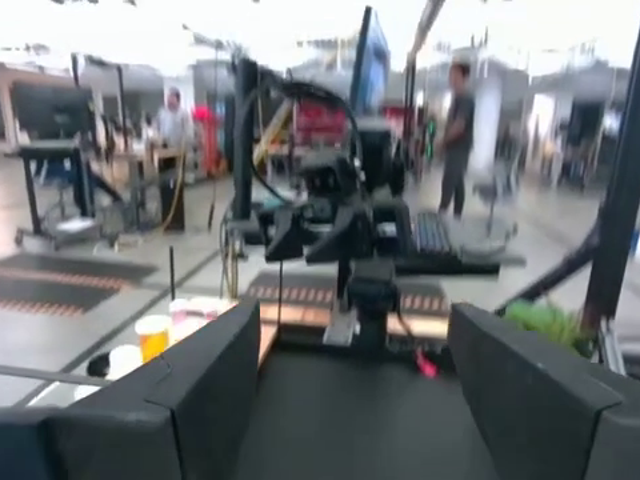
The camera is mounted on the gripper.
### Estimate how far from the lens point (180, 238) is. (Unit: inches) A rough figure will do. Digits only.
171

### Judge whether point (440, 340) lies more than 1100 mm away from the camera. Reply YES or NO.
NO

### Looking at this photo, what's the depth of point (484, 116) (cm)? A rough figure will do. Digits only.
452

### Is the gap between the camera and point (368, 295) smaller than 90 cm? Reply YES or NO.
YES

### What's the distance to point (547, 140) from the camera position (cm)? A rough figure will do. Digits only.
470

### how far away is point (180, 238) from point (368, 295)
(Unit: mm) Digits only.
3927

